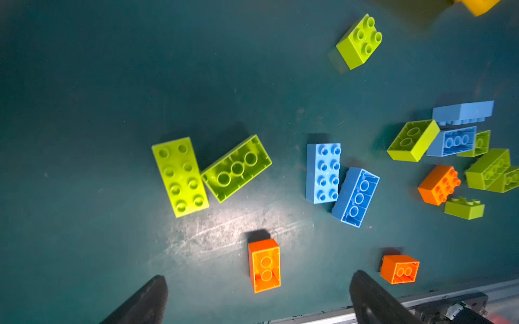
[request] Which sits closer to the camera, the orange lego near (440, 182) or the lime green lego near (173, 153), in this frame?
[reply] lime green lego
[request] Let me know the length of the lime green lego near (173, 153). Report lengths in m. Round it. Number only.
[reply] 0.06
[request] Estimate how far from the lens the small green brick near (462, 208) is. Report lengths in m. Round it. Number only.
[reply] 0.28
